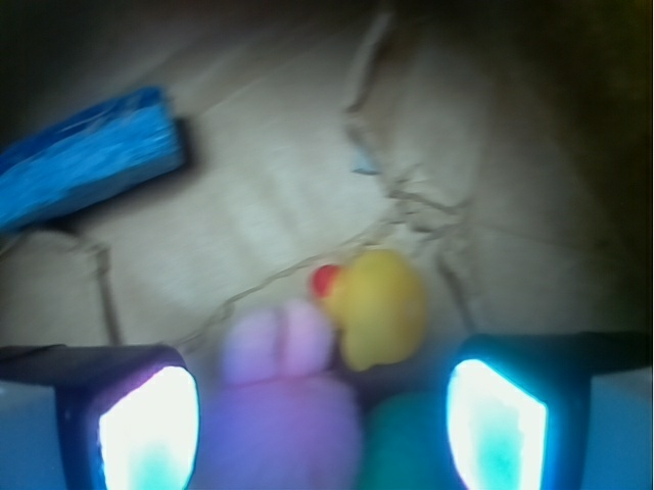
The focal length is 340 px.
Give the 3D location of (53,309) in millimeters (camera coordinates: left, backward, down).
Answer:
(94, -117, 22)

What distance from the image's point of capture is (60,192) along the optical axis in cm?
10.0

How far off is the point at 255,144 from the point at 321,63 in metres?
0.034

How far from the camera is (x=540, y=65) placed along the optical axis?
98 millimetres

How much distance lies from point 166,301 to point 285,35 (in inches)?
3.87

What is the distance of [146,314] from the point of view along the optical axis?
114 millimetres

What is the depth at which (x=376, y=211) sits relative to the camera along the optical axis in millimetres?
107

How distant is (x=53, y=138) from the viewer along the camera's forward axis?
0.321ft

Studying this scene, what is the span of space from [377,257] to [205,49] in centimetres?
9.1

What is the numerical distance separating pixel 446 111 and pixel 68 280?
14.0 centimetres

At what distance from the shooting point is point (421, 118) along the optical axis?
0.105 metres

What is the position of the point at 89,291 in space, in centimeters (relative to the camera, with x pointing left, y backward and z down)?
(7.8, -11.5, 1.5)

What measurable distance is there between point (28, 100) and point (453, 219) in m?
0.159

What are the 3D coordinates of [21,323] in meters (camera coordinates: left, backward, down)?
(0.109, -0.119, 0.028)

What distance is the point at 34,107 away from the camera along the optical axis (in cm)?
11.7

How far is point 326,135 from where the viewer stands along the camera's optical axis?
0.109 metres

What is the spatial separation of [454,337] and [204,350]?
0.080m

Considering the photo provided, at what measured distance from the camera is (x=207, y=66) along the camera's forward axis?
0.113m
